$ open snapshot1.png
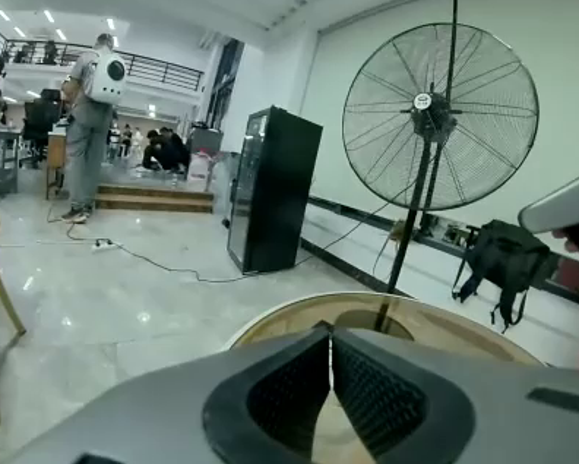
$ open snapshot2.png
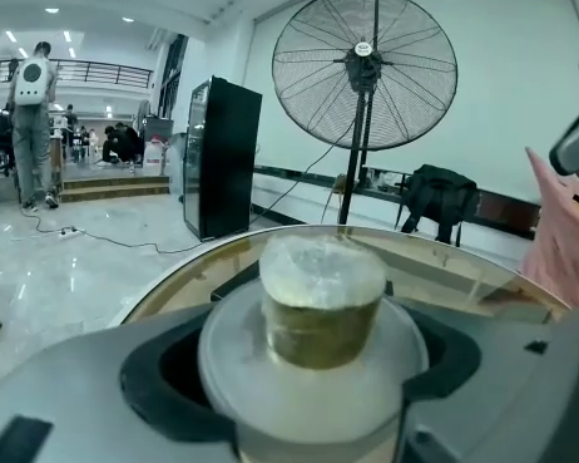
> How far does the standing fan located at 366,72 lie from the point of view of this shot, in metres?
0.59 meters.
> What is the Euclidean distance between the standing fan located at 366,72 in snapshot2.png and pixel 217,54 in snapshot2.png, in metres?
3.05 meters.
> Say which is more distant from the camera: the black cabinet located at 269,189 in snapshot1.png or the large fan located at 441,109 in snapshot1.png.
The black cabinet.
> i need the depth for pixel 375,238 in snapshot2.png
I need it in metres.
0.44 meters.
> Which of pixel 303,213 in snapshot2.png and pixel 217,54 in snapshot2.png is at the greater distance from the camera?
Pixel 217,54 in snapshot2.png.
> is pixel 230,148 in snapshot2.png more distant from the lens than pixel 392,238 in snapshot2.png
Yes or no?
Yes.
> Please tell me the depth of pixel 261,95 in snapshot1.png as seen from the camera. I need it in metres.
3.19 meters.
